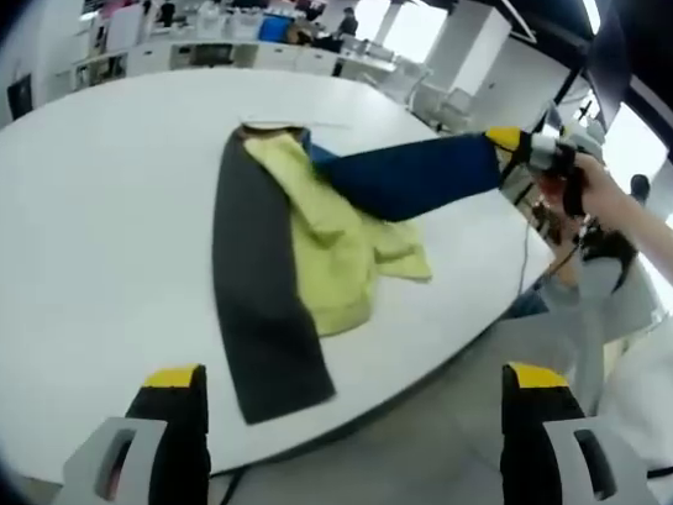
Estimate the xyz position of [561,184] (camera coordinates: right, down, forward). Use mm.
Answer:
(301, -95, 247)

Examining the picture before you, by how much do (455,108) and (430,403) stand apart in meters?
3.86

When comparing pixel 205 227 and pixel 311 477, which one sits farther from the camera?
pixel 205 227

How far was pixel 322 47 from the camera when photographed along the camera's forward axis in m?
2.04

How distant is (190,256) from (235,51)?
3289 mm

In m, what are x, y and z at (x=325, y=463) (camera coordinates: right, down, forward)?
(-0.013, 0.187, 0.177)

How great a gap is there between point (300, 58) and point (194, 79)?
1.76 m

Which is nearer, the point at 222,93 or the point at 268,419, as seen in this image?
the point at 268,419

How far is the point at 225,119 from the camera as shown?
0.50 m

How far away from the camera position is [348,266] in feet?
0.97

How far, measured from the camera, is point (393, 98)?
223.0cm

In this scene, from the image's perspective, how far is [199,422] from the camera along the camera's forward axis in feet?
0.22

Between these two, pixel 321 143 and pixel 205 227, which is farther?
pixel 321 143

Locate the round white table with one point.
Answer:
(83, 215)

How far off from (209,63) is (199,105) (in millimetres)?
2788

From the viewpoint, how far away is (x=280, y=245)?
0.30 metres

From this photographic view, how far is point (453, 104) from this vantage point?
3.15 meters

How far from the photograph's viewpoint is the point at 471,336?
12.22 inches
